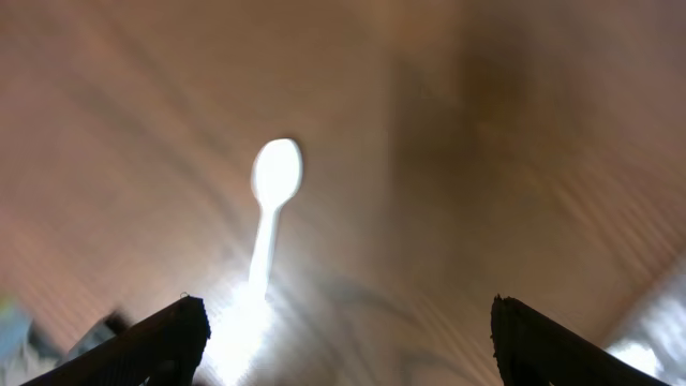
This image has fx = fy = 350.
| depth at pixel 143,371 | 0.069 m. |
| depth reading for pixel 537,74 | 0.351 m. |
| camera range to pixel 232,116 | 0.347 m. |
